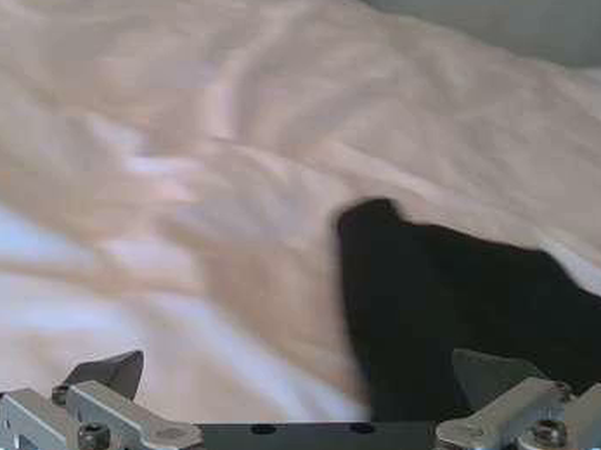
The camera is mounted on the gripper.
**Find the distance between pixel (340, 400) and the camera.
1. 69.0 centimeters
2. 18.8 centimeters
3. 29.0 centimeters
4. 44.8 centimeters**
3

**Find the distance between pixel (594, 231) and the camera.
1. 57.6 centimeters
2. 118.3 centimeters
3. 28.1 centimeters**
1

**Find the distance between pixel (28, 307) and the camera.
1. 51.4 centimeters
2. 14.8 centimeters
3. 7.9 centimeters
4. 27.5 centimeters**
4

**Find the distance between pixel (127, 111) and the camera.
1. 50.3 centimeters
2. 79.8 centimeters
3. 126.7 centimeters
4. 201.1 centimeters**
1

